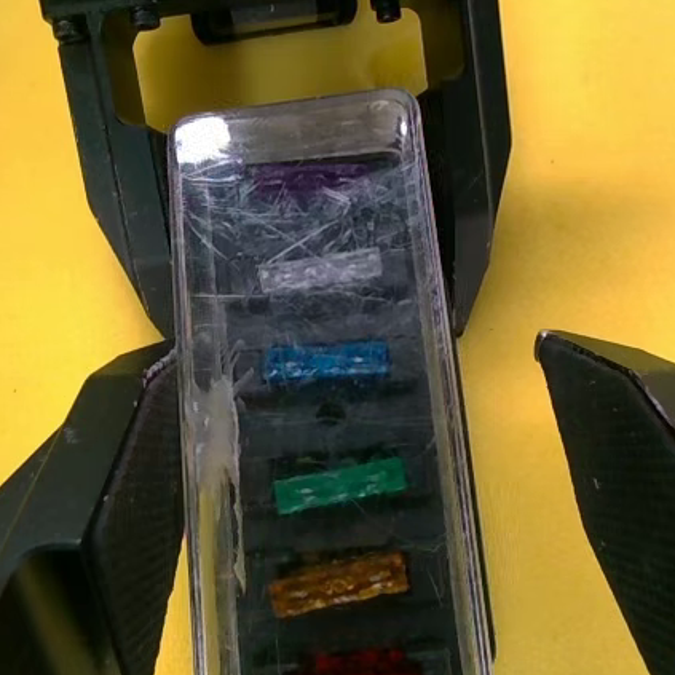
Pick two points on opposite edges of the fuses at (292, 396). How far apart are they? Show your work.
True size ≈ 4.2 cm
Edges: (182, 404), (457, 386)
Apparent size = √((457 − 182)² + (404 − 386)²) = 276 px
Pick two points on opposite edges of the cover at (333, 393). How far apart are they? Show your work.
True size ≈ 4.2 cm
Edges: (182, 402), (456, 386)
Apparent size = √((456 − 182)² + (402 − 386)²) = 274 px
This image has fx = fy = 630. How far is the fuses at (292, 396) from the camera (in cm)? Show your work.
Depth = focal length × true size / apparent size = 630 × 4.2 / 276 = 9.6 cm
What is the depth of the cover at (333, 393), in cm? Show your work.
Depth = focal length × true size / apparent size = 630 × 4.2 / 274 = 9.7 cm
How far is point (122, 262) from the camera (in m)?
0.12
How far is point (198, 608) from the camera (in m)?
0.09
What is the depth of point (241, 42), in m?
0.16
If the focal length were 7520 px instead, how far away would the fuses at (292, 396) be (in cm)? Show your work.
Depth = focal length × true size / apparent size = 7520 × 4.2 / 276 = 114.4 cm
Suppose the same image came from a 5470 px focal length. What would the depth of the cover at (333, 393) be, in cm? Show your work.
Depth = focal length × true size / apparent size = 5470 × 4.2 / 274 = 83.8 cm
